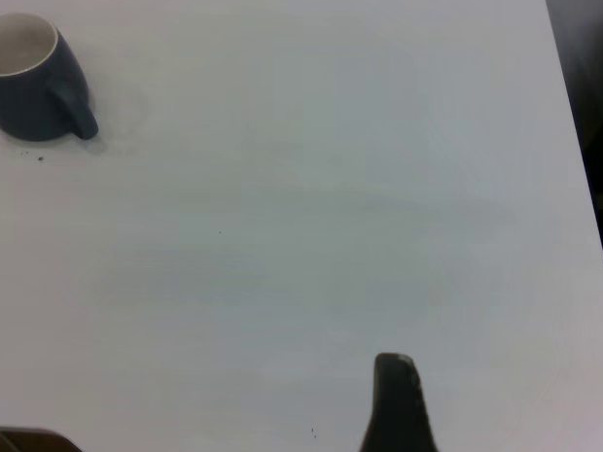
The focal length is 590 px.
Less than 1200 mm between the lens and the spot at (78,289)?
Yes.
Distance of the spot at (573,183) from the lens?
559 mm.
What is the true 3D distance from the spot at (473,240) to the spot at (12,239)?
402 mm.
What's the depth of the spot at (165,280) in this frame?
500 mm.
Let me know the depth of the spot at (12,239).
514 mm.
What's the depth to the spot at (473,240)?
527 mm.
